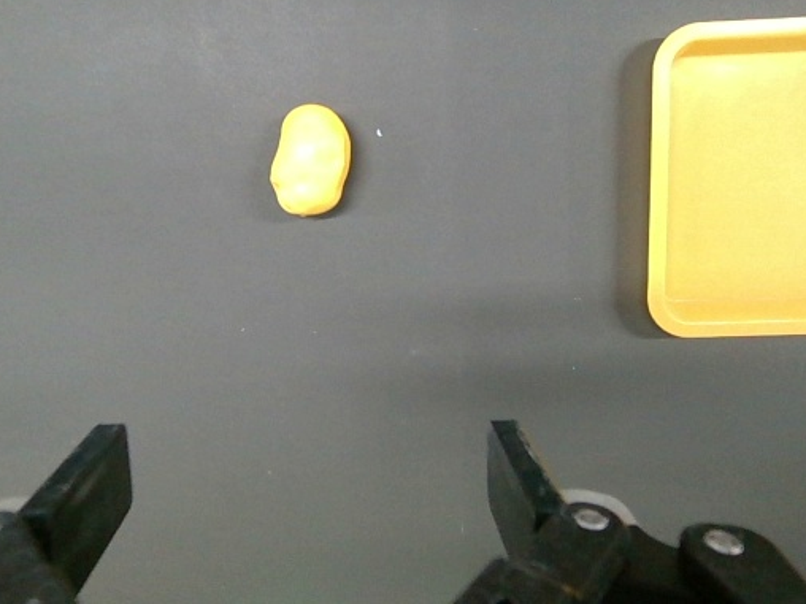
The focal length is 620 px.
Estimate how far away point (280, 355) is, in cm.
57.9
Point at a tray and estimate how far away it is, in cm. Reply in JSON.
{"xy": [665, 183], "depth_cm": 50.8}
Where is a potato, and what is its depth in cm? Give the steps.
Position in the image: (310, 160)
Endpoints: (298, 216), (326, 107)
Size in pixels = sqrt((326 - 298)**2 + (216 - 107)**2) = 113 px
True size ~ 9.4 cm
Depth = focal length * true size / size in pixels = 620 * 9.4 / 113 = 51.6 cm
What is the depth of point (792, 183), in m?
0.529
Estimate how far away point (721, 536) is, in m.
0.098
